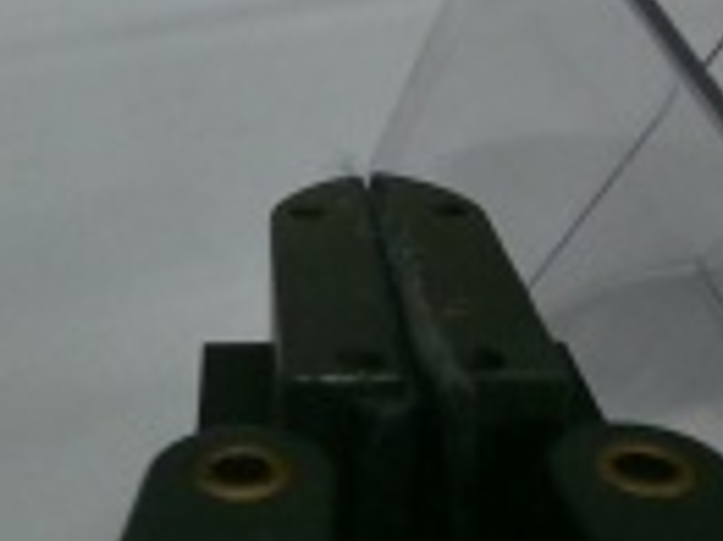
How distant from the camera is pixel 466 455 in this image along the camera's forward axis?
0.247 ft

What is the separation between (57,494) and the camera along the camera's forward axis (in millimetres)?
155

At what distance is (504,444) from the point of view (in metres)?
0.076

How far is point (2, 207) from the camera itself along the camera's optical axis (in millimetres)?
175

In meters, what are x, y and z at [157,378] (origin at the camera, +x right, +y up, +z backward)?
(-0.029, -0.015, -0.168)

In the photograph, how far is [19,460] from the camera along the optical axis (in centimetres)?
15.6

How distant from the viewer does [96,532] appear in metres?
0.154

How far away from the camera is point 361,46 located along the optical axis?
0.694 ft

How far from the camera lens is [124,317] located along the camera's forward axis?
6.73 inches

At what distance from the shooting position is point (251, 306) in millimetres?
178
